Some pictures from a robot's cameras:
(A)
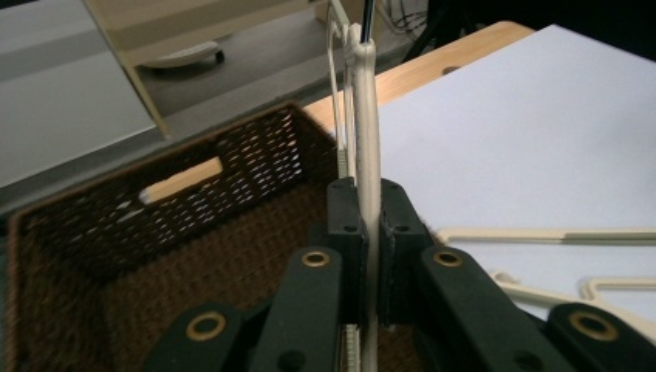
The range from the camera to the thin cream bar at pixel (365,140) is 86 millimeters.
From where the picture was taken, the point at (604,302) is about 311 millimeters away.
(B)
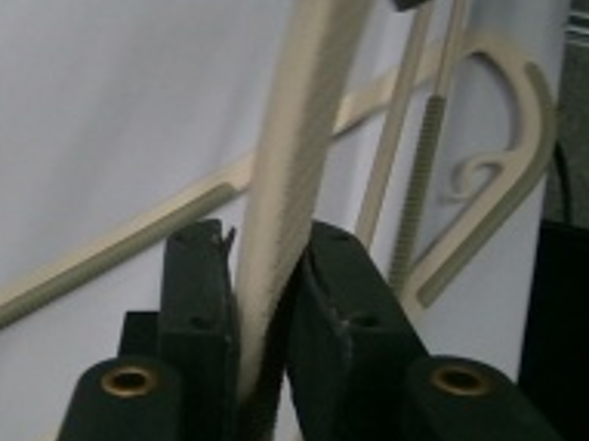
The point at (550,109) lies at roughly 279 millimeters from the camera.
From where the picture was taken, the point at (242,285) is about 91 millimeters away.
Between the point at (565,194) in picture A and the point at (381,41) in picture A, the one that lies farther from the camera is the point at (381,41) in picture A.
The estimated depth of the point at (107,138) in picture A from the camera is 1303 millimeters.
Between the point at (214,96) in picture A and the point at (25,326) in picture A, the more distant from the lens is the point at (214,96) in picture A.
